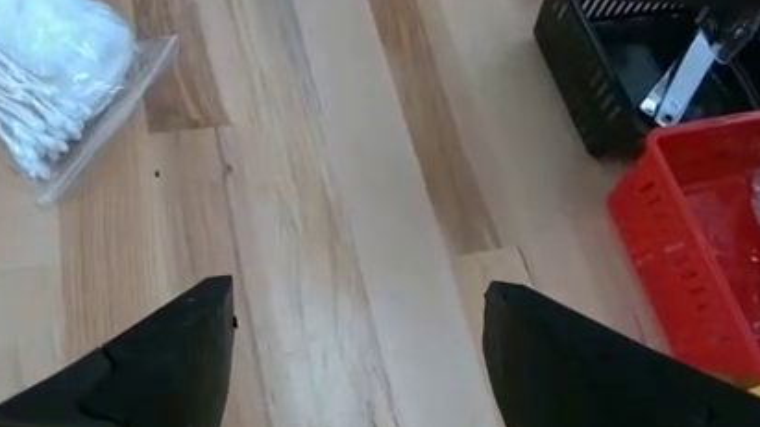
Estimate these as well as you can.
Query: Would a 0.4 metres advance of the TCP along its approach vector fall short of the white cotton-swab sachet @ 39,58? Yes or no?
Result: no
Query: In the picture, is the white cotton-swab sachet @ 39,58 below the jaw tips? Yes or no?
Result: no
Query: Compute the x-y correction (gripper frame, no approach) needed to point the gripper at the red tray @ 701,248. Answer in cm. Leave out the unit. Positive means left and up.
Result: [-15.5, -5.1]
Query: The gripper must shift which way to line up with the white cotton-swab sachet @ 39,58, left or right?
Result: left
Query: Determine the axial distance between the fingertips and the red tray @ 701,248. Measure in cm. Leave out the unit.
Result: 12.9
